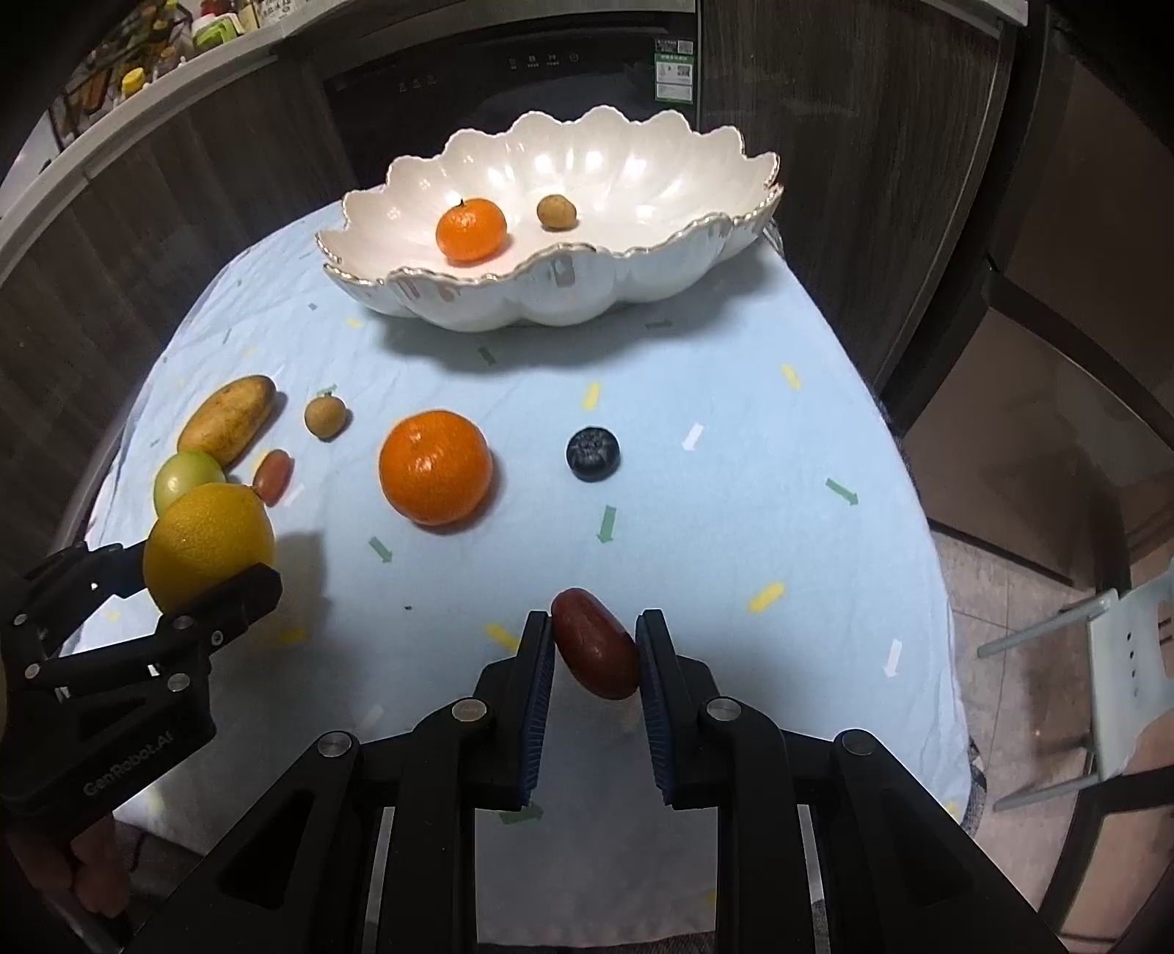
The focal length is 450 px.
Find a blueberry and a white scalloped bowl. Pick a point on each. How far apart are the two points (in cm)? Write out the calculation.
Blueberry: pixel (593, 452), depth ≈ 17.3 cm
White scalloped bowl: pixel (670, 200), depth ≈ 26.9 cm
Gap in the image plane ≈ 20.7 cm
Depth gap = 26.9 - 17.3 = 9.6 cm
Total distance = √(gap in the image plane² + depth gap²) = √(20.7² + 9.6²) = 22.8 cm
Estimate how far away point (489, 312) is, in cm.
18.2
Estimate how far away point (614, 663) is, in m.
0.106
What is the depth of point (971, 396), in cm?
39.5
